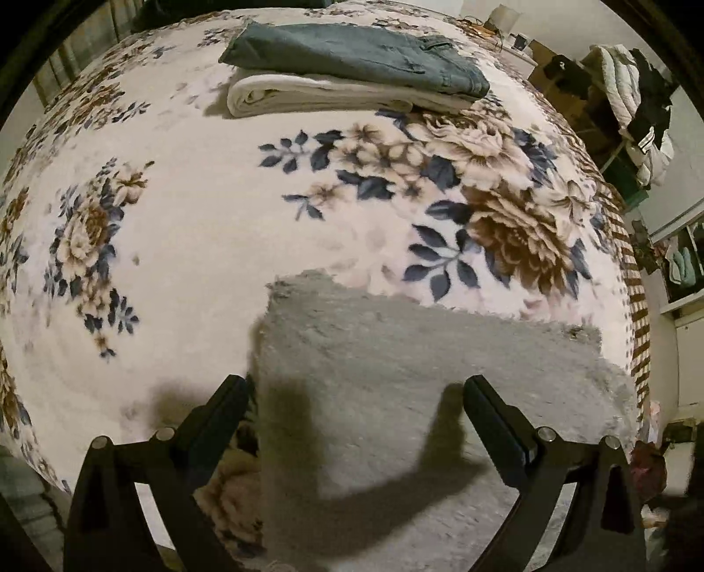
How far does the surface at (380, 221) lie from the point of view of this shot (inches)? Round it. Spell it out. Eight inches.
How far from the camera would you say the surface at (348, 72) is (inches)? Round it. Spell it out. Eight inches.
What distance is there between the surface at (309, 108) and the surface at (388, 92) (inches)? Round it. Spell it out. Four inches.
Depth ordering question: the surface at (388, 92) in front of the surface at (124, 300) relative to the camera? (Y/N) N.
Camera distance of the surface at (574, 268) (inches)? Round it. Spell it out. Nine inches.
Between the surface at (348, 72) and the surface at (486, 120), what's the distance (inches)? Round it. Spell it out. Nine inches.
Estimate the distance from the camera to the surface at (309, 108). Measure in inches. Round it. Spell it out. Nine inches.
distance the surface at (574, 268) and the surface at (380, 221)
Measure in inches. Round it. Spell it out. Nine inches.
